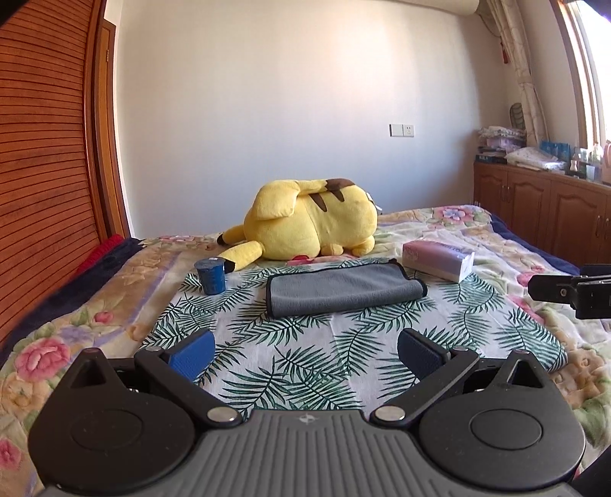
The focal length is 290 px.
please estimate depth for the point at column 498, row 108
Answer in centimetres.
~150.9cm

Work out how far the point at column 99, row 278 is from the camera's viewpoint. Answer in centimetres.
~59.1cm

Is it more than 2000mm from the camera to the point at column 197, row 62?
no

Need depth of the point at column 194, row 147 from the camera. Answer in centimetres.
~155.0cm

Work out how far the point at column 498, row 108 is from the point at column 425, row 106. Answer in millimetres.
~650mm

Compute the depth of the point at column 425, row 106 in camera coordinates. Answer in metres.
~1.529m

